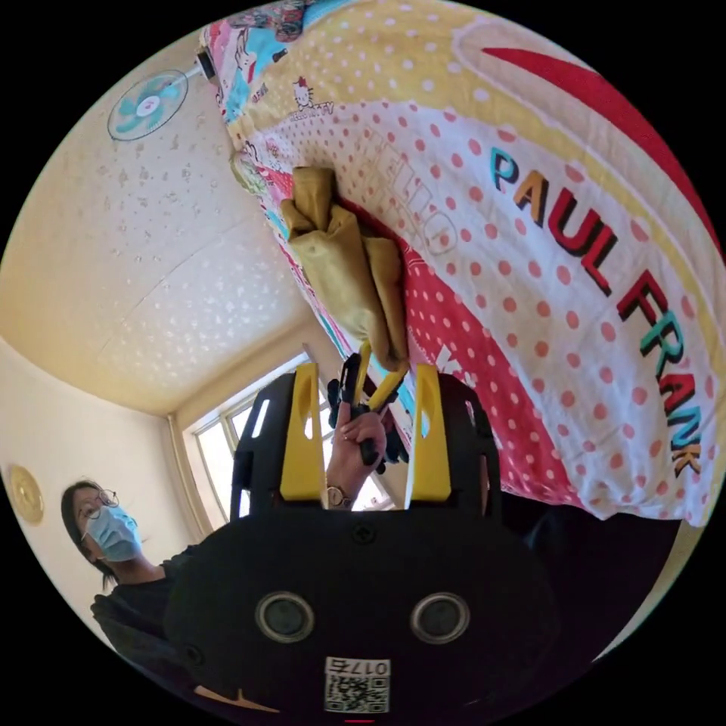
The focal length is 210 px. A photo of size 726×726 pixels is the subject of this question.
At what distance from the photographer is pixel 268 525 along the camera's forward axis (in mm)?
44

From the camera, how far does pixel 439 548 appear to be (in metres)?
0.04

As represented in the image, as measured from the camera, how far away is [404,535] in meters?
0.04

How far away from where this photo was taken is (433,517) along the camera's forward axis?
47 millimetres

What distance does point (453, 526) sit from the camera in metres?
0.04

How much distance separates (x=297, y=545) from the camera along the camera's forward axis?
0.134 ft

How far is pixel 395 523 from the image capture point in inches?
1.83

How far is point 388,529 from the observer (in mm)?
45
